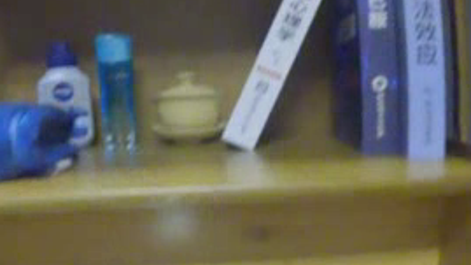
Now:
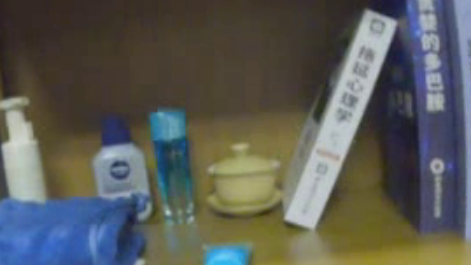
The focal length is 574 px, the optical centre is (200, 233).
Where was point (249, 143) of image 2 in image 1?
[195, 72]
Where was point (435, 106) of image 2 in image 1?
[377, 23]
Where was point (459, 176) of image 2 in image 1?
[402, 93]
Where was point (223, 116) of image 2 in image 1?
[172, 52]
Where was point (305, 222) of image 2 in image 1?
[244, 141]
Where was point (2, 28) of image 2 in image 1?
out of view
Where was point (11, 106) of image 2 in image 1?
out of view
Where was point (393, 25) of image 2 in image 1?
out of view
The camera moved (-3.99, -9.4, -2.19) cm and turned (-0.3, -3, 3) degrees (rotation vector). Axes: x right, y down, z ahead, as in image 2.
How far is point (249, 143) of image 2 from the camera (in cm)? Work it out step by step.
In image 1: (195, 72)
Lens distortion: too large to triangulate
Depth by eye ≈ 70.9 cm
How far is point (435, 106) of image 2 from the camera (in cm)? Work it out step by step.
In image 1: (377, 23)
Lens distortion: too large to triangulate
Depth by eye ≈ 48.0 cm
